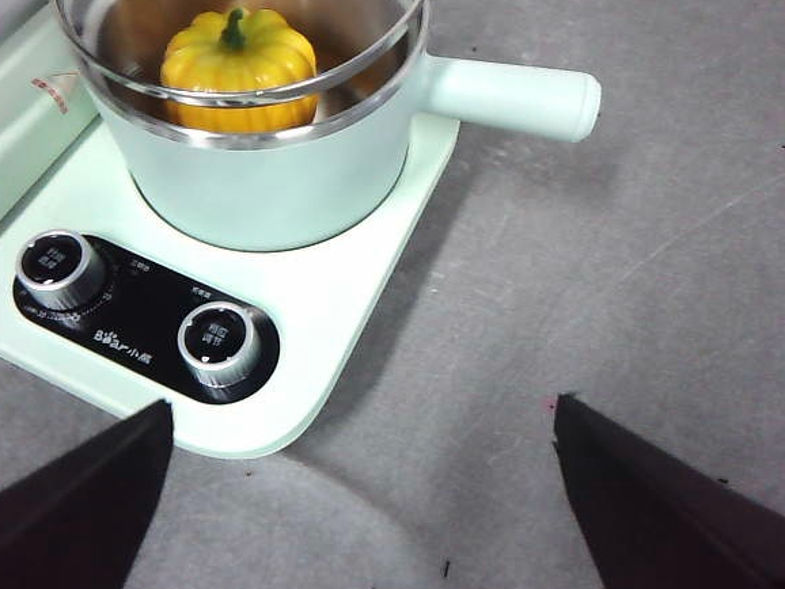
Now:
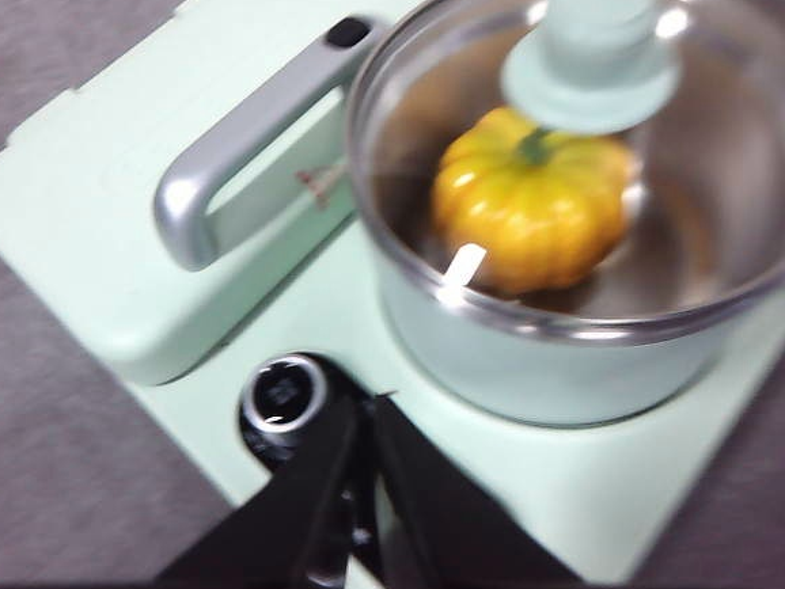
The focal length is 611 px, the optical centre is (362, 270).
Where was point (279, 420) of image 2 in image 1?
[52, 281]
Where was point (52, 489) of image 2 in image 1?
out of view
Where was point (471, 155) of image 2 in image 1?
[188, 45]
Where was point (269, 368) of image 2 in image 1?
[35, 243]
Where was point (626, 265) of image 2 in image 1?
hidden
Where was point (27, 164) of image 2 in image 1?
out of view
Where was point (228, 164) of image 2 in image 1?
out of view
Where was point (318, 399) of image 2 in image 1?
[87, 257]
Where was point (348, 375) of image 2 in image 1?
[114, 246]
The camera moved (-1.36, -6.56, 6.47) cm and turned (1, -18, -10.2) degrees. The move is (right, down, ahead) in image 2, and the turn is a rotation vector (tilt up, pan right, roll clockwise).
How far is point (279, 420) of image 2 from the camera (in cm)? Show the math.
Match in image 1: (52, 281)
Lens distortion: small
Without the rotation = (52, 281) rotated by (-1, 18, 10.2) degrees = (267, 256)
Shift in y = 256 − 420 = -164 px
Pixels from centre = 256 − 270 = -14 px
Depth = (focal length × move down − pixels from centre × move ahead) ÷ shift = (611 × (-6.56) − (-14) × 6.47) ÷ (-164) = (-4008.16 − (-90.58)) ÷ (-164) = -3917.58 ÷ (-164) = 23.9 cm
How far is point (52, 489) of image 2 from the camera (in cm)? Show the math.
Match in image 1: out of view, so can't triangulate
Estimated depth ≈ 32.2 cm
